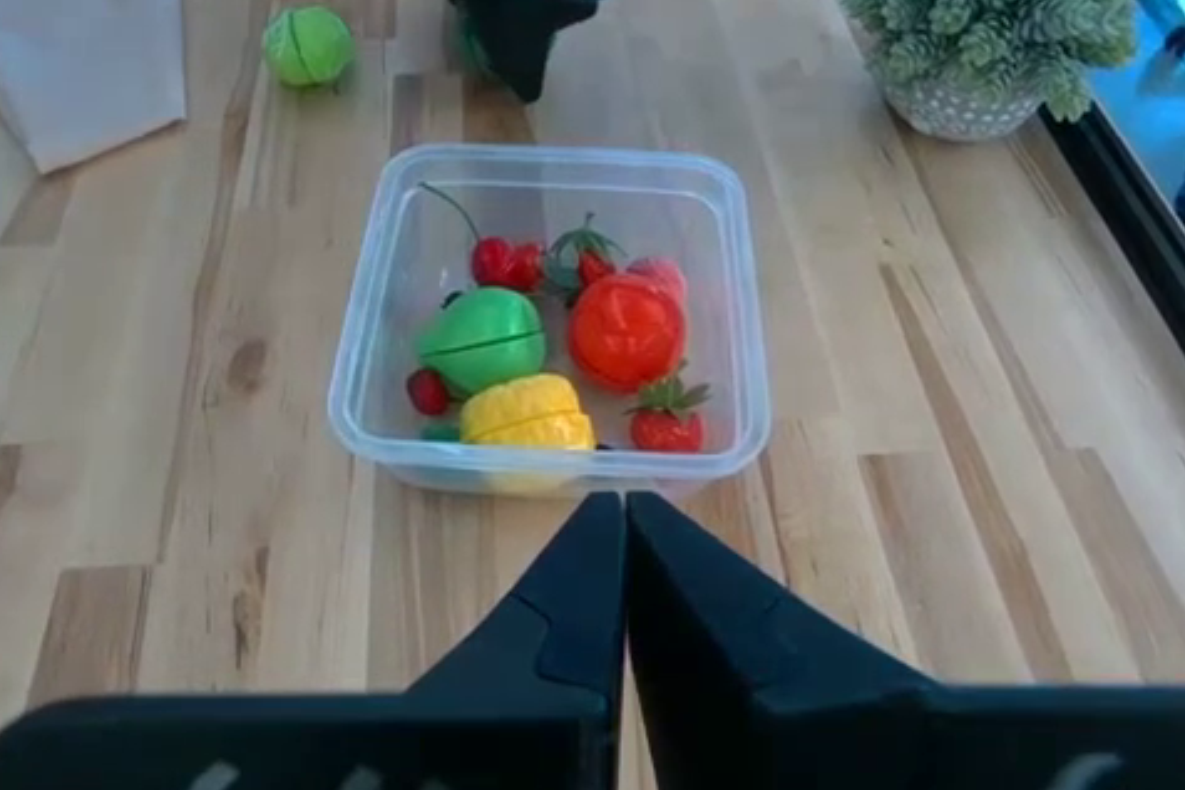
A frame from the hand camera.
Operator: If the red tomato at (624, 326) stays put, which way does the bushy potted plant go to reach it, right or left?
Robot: Left.
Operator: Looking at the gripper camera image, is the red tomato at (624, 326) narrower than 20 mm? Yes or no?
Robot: No.
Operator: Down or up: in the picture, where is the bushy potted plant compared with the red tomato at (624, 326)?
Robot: Up.
